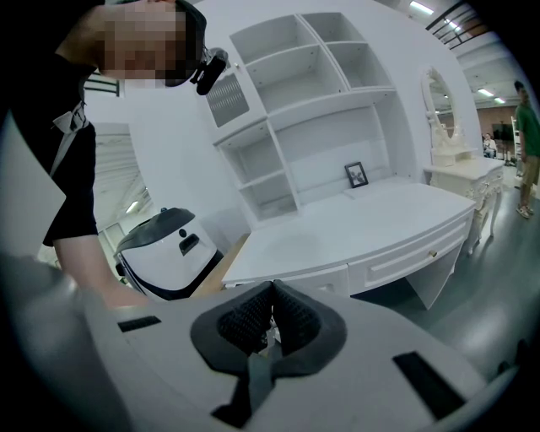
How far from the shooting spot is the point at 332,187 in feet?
2.585

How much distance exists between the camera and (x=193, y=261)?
679 mm

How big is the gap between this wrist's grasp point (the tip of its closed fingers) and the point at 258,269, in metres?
0.309

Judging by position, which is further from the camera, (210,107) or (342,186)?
(342,186)

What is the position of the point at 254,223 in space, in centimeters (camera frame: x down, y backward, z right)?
(3.3, -74.2, -11.2)

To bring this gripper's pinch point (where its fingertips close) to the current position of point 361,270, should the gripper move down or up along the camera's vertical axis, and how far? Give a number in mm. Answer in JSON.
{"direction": "down", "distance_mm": 92}

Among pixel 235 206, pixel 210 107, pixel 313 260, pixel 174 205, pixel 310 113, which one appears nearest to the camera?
pixel 313 260

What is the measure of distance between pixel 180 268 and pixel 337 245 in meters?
0.765

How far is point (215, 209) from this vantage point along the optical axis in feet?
3.310

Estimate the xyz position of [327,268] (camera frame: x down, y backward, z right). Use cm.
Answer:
(13.6, -31.1, 14.4)

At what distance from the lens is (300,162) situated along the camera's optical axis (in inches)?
30.59

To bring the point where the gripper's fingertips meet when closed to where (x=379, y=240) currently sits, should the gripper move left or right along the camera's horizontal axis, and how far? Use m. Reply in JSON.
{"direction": "right", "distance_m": 0.303}

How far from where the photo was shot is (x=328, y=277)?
1.015 feet

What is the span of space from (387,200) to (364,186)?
0.292 m

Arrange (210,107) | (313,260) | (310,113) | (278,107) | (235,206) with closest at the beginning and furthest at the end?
(313,260) → (210,107) → (310,113) → (278,107) → (235,206)

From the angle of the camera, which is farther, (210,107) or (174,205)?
(174,205)

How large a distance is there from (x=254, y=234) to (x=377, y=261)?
547 millimetres

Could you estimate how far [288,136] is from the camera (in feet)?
2.386

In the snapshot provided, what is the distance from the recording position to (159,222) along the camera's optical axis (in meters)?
0.563

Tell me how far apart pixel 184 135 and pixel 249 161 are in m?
0.648

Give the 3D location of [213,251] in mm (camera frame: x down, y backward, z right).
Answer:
(250, -884, -444)

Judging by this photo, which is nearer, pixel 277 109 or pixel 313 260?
pixel 313 260

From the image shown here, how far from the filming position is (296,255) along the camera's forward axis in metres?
0.390

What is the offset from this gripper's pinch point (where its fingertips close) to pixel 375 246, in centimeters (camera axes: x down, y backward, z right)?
(2.5, -17.8, 27.9)

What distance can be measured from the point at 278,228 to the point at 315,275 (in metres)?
0.350

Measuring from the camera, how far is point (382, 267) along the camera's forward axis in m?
0.282

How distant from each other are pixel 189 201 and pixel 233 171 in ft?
2.196
